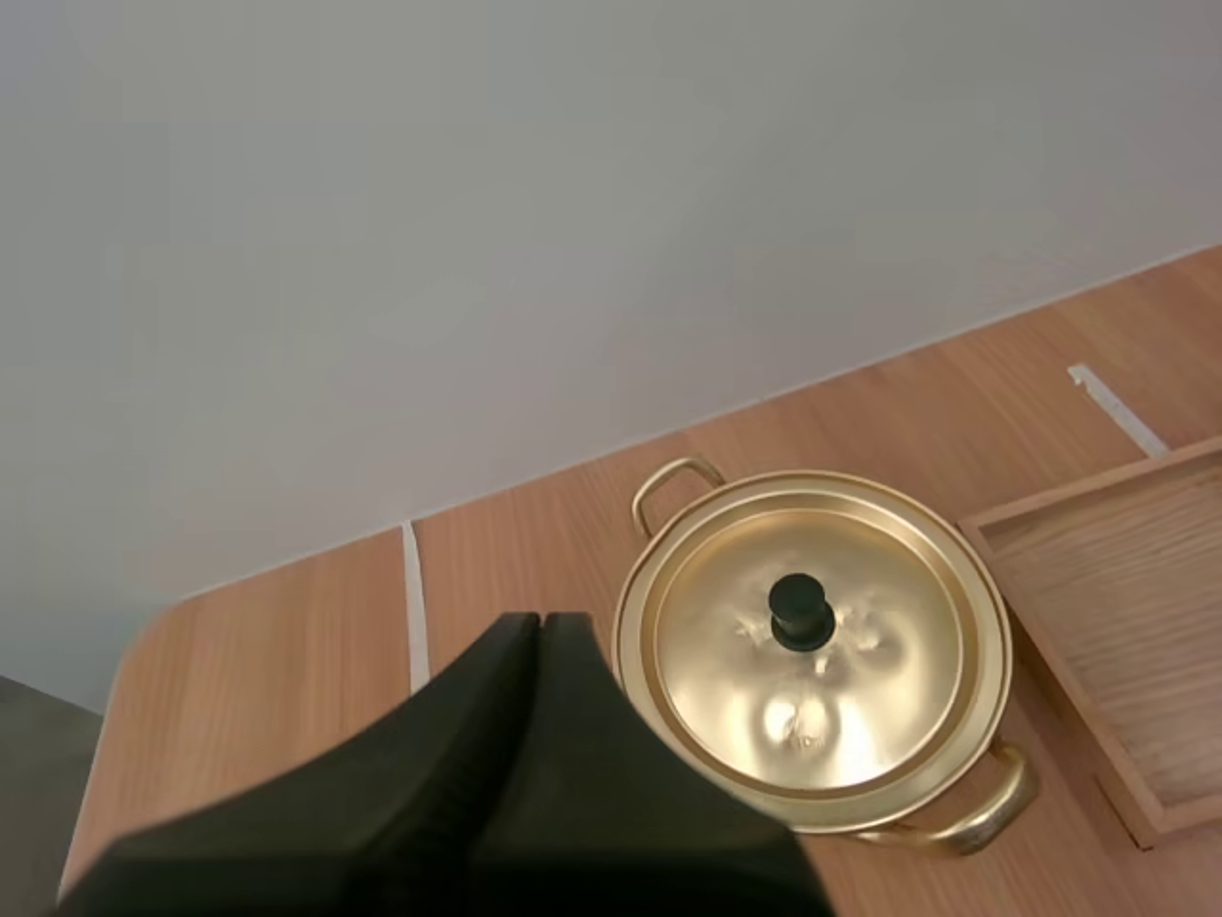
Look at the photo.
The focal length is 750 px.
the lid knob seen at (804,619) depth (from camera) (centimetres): 30.6
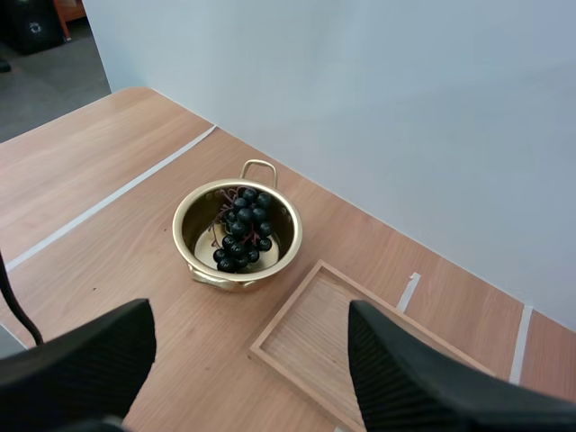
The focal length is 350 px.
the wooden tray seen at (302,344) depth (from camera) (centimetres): 43.0
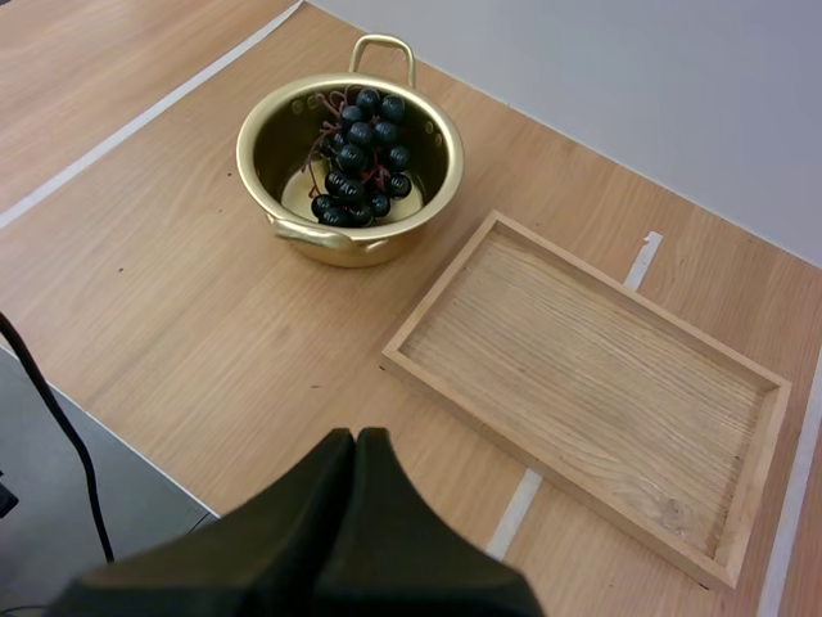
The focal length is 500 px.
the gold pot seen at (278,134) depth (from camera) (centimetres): 39.8
